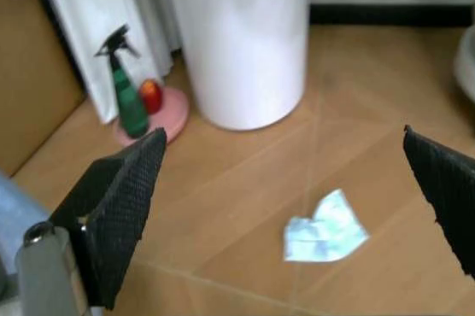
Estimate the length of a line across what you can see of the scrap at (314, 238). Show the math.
True span ≈ 16.2 cm
Opposite edges: (285, 257), (355, 214)
Span in the image = √((355 - 285)² + (257 - 214)²) = 82 px
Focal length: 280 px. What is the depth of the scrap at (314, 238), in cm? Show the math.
Distance from the camera = focal length × true span / span in the image = 280 × 16.2 / 82 = 55.3 cm
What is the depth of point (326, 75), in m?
0.876
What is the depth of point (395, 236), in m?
0.538
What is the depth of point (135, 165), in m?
0.093
